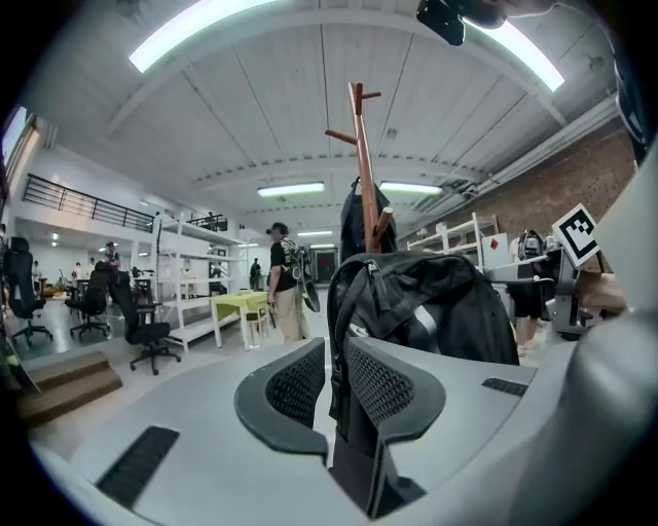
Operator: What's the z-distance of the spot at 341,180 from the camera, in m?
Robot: approx. 2.844 m
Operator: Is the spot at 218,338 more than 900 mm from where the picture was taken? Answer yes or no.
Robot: yes
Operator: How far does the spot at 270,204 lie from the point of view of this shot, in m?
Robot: approx. 3.671 m
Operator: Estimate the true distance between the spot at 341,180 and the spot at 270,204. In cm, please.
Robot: approx. 193.2 cm
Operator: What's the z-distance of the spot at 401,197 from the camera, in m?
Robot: approx. 3.403 m
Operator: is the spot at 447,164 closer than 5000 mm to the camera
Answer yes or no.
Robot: yes
